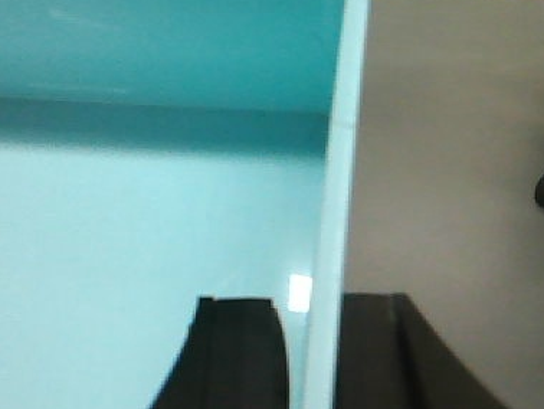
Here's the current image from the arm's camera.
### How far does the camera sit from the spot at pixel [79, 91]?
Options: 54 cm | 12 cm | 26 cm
26 cm

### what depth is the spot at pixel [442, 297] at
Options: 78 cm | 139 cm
139 cm

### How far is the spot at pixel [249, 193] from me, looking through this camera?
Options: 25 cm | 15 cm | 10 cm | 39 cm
25 cm

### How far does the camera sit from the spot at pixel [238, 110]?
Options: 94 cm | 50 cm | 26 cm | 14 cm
26 cm

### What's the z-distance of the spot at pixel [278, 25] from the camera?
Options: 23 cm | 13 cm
23 cm

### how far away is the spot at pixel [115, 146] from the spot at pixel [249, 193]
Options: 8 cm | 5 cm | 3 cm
5 cm

